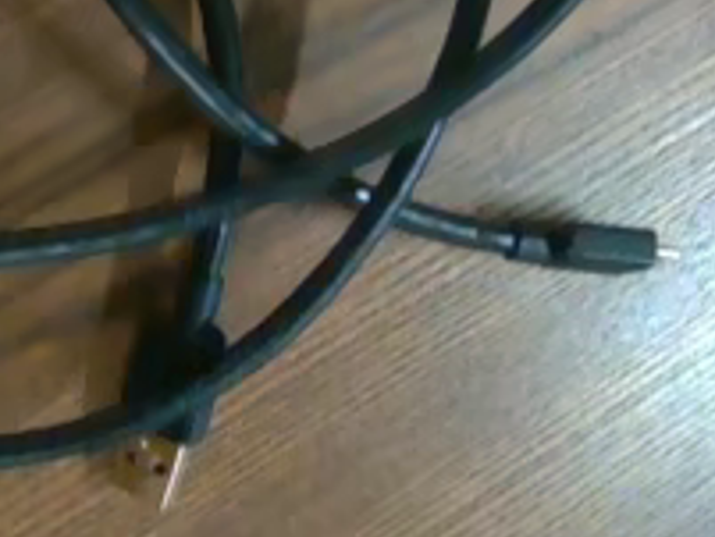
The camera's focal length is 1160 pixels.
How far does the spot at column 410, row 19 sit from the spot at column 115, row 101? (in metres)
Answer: They're about 0.055 metres apart.
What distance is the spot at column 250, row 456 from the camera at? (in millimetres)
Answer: 212 millimetres or so.
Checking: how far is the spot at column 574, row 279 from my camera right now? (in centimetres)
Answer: Estimated at 23.1 centimetres.
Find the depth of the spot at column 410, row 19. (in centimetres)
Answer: Approximately 21.4 centimetres.
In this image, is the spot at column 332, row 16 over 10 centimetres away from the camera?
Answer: yes
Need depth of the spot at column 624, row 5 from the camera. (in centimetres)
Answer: The camera is 22.8 centimetres from the spot at column 624, row 5.
